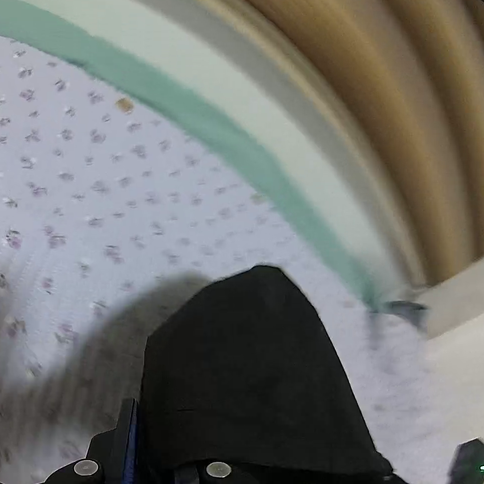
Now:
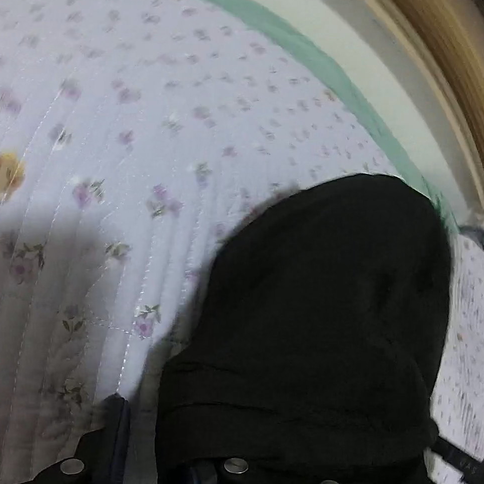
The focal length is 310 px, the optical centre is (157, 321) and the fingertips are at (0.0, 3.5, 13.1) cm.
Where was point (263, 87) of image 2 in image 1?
[187, 202]
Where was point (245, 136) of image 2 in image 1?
[148, 266]
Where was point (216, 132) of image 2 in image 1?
[120, 267]
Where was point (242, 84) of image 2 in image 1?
[164, 203]
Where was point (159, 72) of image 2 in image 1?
[88, 206]
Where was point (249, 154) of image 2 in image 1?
[147, 284]
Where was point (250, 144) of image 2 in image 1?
[150, 274]
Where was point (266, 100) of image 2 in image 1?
[186, 217]
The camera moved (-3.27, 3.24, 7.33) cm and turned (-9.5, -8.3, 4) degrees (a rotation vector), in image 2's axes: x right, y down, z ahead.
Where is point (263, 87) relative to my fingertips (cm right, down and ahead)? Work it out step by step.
In image 1: (187, 202)
Lens distortion: too large to triangulate
Depth ≈ 19.9 cm
Right of the camera ≈ 9.2 cm
Down from the camera ≈ -20.3 cm
From the fingertips = (right, down, depth) - fingertips = (9.2, -20.3, 19.9) - (0.0, 3.5, 13.1) = (9.2, -23.8, 6.8) cm
Between the fingers? no
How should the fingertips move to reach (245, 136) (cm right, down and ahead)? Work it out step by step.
In image 1: (148, 266)
Lens distortion: too large to triangulate
Depth ≈ 17.2 cm
Right of the camera ≈ 5.8 cm
Down from the camera ≈ -12.3 cm
From the fingertips = (right, down, depth) - fingertips = (5.8, -12.3, 17.2) - (0.0, 3.5, 13.1) = (5.8, -15.8, 4.1) cm
Between the fingers? no
